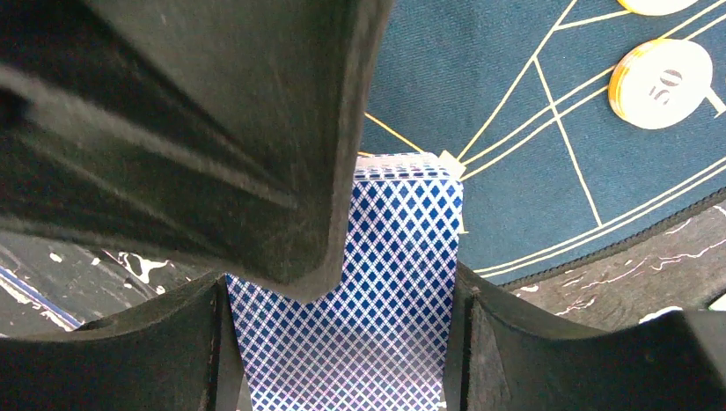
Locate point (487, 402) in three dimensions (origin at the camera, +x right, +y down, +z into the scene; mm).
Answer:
(26, 41, 78)

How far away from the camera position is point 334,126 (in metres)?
0.06

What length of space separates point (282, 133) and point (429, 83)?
0.15 meters

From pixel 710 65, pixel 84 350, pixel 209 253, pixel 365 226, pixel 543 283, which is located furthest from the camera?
pixel 543 283

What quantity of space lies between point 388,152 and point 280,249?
5.63 inches

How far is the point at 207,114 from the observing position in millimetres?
59

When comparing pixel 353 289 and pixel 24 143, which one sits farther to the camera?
pixel 353 289

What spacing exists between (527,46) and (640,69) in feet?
0.17

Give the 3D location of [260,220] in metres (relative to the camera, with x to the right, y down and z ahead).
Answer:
(-0.020, 0.003, 0.075)

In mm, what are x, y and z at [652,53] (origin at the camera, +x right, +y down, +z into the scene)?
(133, -70, 174)

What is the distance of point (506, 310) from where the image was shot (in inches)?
3.27

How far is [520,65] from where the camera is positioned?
0.19 m

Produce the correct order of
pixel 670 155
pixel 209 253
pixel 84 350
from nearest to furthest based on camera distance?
pixel 84 350, pixel 209 253, pixel 670 155

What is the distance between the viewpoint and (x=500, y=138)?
0.20 metres

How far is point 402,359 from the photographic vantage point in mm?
118

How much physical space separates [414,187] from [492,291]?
0.03m

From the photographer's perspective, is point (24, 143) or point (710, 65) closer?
point (24, 143)

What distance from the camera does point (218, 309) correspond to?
0.320 ft

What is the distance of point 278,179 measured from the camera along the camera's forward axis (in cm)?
6.9

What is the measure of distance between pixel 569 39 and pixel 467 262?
0.429 ft

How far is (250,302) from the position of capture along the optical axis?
0.11 meters

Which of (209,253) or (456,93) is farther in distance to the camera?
(456,93)

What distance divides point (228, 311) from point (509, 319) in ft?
0.24
